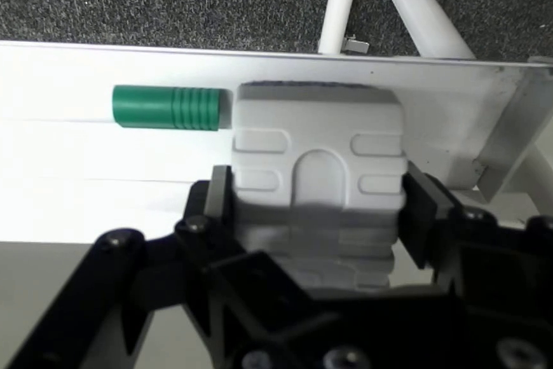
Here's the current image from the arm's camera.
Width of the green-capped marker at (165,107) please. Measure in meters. ~0.017 meters
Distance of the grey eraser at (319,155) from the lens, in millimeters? ~156 millimeters
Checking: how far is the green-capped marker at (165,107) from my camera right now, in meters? ~0.174 meters
